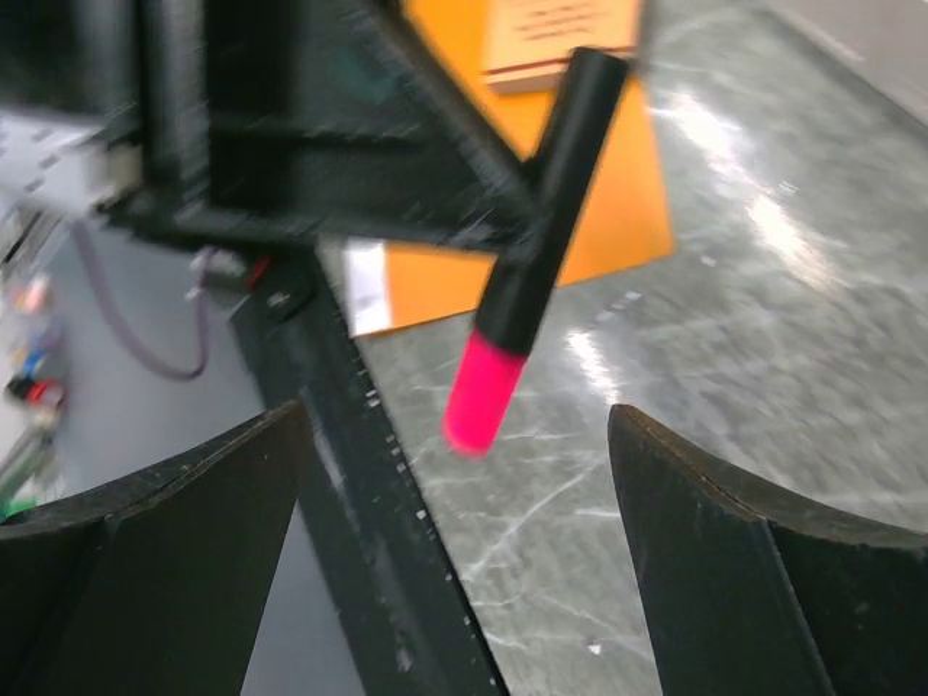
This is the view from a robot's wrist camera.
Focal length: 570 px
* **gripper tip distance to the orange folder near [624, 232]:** 0.25 metres.
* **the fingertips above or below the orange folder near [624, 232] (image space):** Below.
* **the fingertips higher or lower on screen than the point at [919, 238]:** Lower.
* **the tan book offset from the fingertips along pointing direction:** 0.33 metres.
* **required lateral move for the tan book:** Right.
